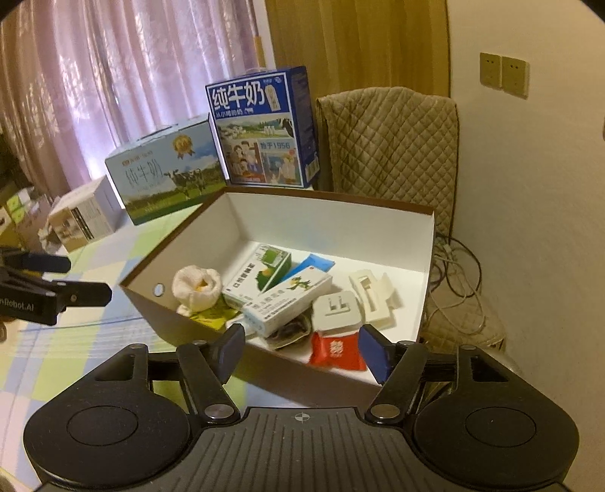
Operator: Which has the larger distance to the camera, the point at 501,153 or the white plastic clip at pixel 373,293?
[A] the white plastic clip at pixel 373,293
[B] the point at 501,153
Robot: [B] the point at 501,153
Operator: Which has the larger distance to the camera, the red packet at pixel 337,350 or the point at 58,283?
[A] the red packet at pixel 337,350
[B] the point at 58,283
Robot: [A] the red packet at pixel 337,350
Operator: Which has the larger distance to the camera, the white plug adapter at pixel 335,310 or the point at 151,61?
[A] the point at 151,61
[B] the white plug adapter at pixel 335,310
Robot: [A] the point at 151,61
Operator: Which has the larger distance to the camera, the point at 89,295 or the white medicine box at pixel 287,303?
[A] the white medicine box at pixel 287,303
[B] the point at 89,295
Robot: [A] the white medicine box at pixel 287,303
Operator: Which has the larger distance to the camera, the point at 82,110 or the point at 197,202?
[A] the point at 82,110
[B] the point at 197,202
Robot: [A] the point at 82,110
Operator: In three-dimensional space, how far apart are the red packet at pixel 337,350 and the white medicine box at pixel 287,303?
[A] 0.037 metres
[B] 0.080 metres
Robot: [B] 0.080 metres
